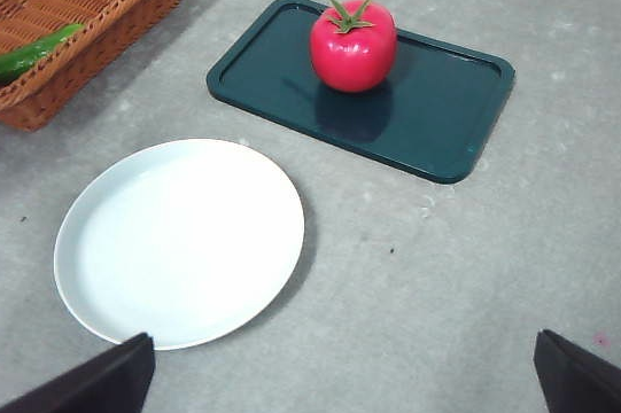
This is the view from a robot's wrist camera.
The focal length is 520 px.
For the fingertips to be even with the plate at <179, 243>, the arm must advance twenty-seven centimetres.
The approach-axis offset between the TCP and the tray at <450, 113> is thirty-seven centimetres.
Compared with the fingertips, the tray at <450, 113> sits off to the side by ten centimetres to the right.
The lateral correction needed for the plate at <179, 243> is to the left.
